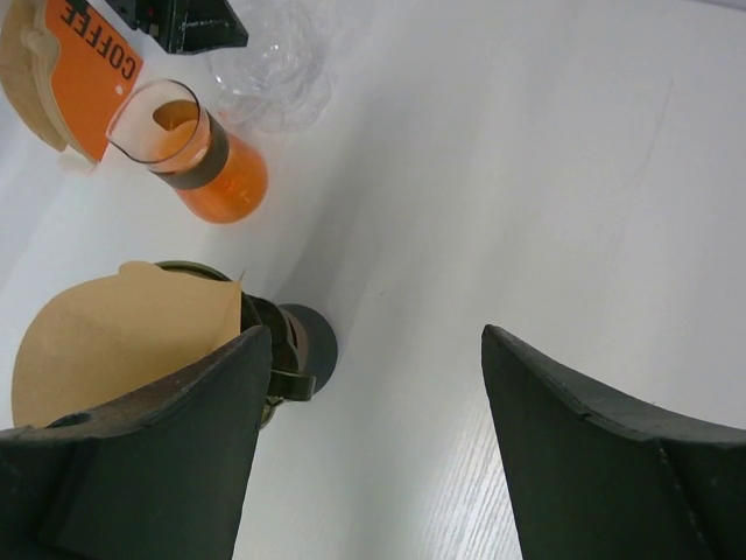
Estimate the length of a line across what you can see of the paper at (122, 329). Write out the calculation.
Real size ≈ 10.2 cm
Edges: (13, 378), (229, 282)
Size in pixels = √((229 − 13)² + (378 − 282)²) = 236 px
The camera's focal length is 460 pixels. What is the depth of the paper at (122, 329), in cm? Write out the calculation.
Depth = focal length × real size ÷ size in pixels = 460 × 10.2 ÷ 236 = 19.9 cm
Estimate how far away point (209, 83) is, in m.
0.501
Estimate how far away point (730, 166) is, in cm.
41.5
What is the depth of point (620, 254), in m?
0.413
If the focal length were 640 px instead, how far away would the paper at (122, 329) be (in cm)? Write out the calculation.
Depth = focal length × real size ÷ size in pixels = 640 × 10.2 ÷ 236 = 27.7 cm
